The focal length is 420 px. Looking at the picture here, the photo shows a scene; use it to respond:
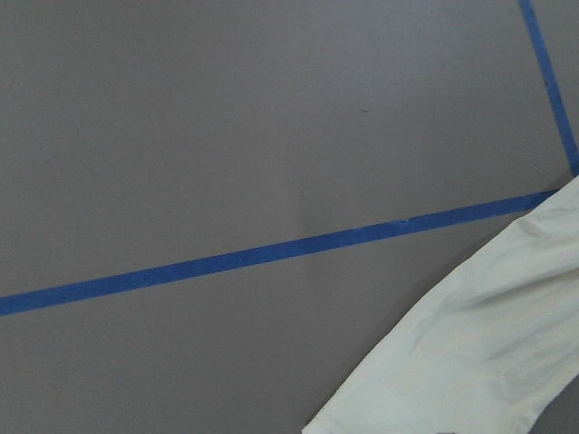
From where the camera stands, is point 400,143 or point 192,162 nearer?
point 192,162

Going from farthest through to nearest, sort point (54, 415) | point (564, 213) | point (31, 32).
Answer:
point (564, 213), point (31, 32), point (54, 415)

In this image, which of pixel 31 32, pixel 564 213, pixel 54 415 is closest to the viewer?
pixel 54 415

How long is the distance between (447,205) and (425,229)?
0.022m

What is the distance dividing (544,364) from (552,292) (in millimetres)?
46

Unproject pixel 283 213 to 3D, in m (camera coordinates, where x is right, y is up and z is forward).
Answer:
(-0.004, 0.003, 0.260)

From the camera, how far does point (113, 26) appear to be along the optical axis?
0.264 m

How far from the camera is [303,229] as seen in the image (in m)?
0.260

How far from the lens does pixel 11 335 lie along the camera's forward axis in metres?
0.228

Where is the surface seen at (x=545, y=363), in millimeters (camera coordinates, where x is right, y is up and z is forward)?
(161, -91, 264)

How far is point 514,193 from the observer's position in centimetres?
28.4

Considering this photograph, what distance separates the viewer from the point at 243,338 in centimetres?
24.5

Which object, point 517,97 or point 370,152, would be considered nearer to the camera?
point 370,152

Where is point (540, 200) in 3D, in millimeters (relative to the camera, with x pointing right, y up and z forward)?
(171, 13, 287)

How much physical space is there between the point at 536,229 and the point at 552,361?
0.084 metres

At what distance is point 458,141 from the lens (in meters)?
0.285

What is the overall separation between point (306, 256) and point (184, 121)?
0.369 ft

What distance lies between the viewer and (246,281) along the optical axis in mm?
251

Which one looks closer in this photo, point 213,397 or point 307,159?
point 213,397

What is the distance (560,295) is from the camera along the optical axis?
273 millimetres

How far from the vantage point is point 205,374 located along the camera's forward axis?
0.784 ft

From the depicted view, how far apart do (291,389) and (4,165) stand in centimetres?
21.1

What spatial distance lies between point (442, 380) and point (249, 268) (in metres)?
0.135
